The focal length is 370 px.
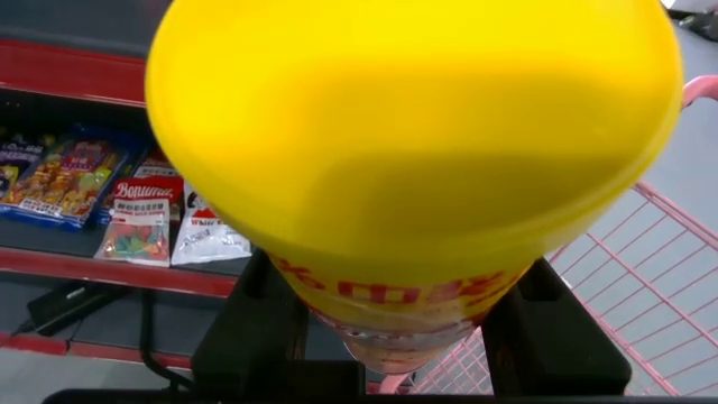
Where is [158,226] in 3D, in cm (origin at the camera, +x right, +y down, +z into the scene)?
(-35.3, 4.0, 65.5)

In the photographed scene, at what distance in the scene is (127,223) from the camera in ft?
2.151

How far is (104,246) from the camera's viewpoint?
646 millimetres

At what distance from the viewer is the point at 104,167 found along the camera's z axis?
2.343ft

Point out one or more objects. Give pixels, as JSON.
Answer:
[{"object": "pink cart", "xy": [673, 279]}, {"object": "yellow-lidded chip can", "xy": [415, 146]}]

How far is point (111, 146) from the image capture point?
0.744 metres

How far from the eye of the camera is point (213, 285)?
64.9 centimetres

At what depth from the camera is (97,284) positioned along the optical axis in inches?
38.69

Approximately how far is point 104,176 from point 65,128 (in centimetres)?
19.8

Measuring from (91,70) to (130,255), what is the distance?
16.87 inches

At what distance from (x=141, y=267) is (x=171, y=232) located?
74 millimetres

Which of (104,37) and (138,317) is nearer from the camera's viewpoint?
(104,37)

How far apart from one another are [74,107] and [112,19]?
0.574 meters

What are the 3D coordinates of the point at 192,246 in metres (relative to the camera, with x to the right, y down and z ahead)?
(-0.290, 0.076, 0.649)

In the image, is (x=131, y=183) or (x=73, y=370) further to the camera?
(x=73, y=370)

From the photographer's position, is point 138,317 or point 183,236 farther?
point 138,317

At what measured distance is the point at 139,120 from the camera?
77.6 cm

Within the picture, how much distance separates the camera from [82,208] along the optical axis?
2.176 ft
